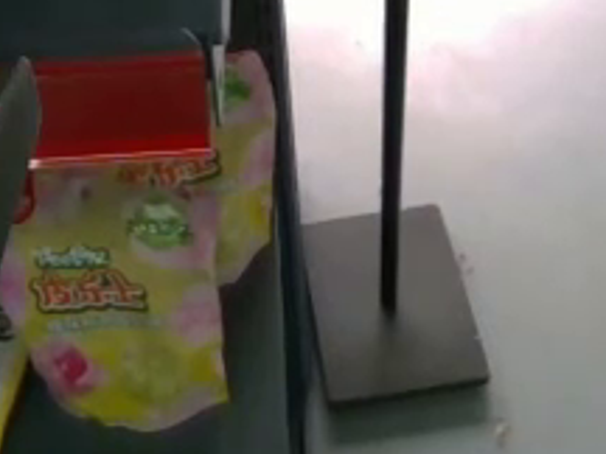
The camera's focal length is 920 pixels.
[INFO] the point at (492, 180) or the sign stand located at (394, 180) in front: The sign stand located at (394, 180)
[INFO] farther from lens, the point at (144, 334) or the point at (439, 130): The point at (439, 130)
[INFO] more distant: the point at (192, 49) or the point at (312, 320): The point at (312, 320)
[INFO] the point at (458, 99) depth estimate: 148 cm
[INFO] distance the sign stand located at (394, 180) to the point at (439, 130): 40 cm
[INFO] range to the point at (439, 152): 142 cm
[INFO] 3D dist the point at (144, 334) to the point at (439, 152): 89 cm
